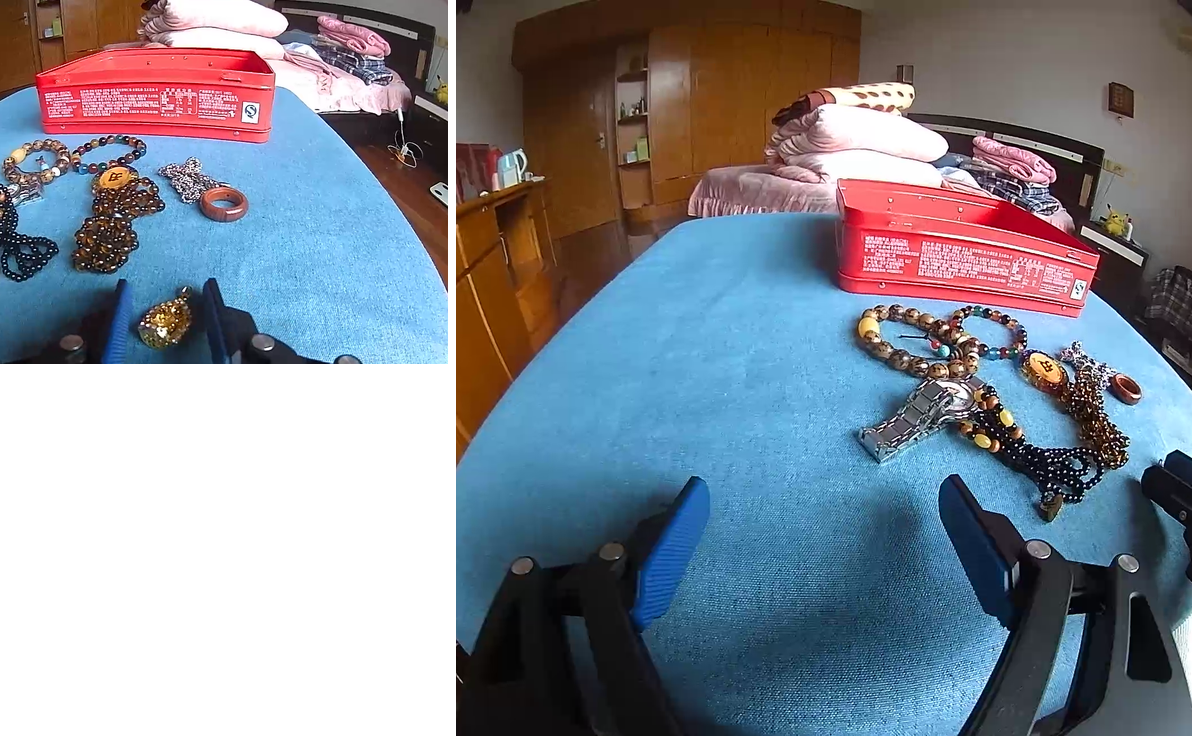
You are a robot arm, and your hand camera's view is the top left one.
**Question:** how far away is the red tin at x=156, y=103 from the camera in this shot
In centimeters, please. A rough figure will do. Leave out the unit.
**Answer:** 27

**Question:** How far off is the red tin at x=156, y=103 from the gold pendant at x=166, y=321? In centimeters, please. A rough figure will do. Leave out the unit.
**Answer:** 21

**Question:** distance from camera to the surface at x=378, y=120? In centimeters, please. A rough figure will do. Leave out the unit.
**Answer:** 173

